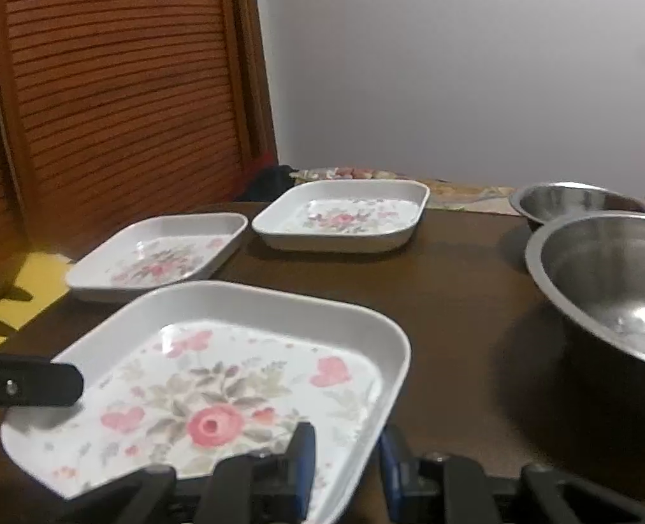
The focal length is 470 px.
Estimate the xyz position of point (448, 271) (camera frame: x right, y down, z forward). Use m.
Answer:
(0.093, 0.006, 0.340)

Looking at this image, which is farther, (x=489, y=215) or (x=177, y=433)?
(x=489, y=215)

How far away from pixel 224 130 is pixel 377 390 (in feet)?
3.89

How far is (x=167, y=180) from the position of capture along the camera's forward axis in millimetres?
1059

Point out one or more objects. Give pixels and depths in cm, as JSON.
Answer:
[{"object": "dark wooden table", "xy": [473, 366], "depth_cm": 23.9}, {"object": "brown slatted door", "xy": [90, 65], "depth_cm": 79.9}, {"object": "white square floral plate", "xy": [224, 390], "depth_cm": 16.4}, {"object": "yellow plush toy", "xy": [7, 302], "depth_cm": 58.7}]

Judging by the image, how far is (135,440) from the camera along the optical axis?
0.15 meters

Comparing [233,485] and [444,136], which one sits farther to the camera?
[444,136]

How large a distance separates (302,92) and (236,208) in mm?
1887

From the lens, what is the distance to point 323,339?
0.18 meters

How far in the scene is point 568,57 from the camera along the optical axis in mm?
1642

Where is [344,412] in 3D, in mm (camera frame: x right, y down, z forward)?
(7, 49, 150)

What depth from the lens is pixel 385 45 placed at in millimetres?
1970

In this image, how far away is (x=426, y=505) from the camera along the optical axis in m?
0.08

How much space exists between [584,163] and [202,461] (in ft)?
6.86

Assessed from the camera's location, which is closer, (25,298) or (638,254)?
(638,254)

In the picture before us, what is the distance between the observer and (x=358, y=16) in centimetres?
195.8

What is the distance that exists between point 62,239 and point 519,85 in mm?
1796

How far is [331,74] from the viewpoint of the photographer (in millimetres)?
2142
